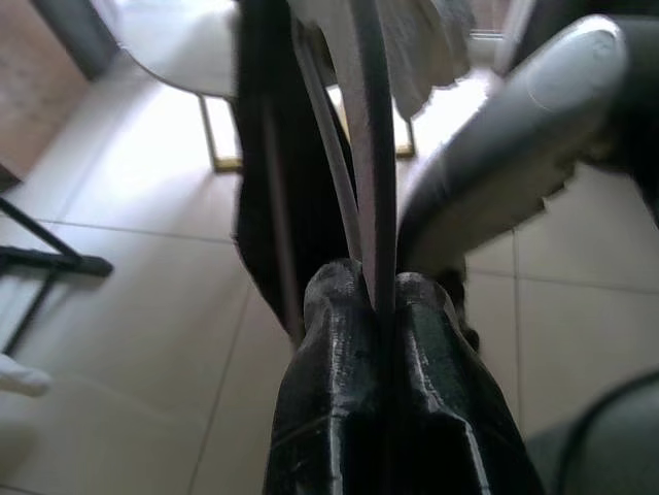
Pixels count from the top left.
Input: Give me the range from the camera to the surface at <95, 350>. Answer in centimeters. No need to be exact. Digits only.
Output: 84
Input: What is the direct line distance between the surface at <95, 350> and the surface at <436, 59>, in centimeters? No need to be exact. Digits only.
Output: 82
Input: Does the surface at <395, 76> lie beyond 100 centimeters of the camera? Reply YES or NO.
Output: NO
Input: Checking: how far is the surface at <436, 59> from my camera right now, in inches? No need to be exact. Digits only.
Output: 23
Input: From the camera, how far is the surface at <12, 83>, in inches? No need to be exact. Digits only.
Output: 39
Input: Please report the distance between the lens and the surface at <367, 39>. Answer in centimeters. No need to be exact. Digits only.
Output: 6
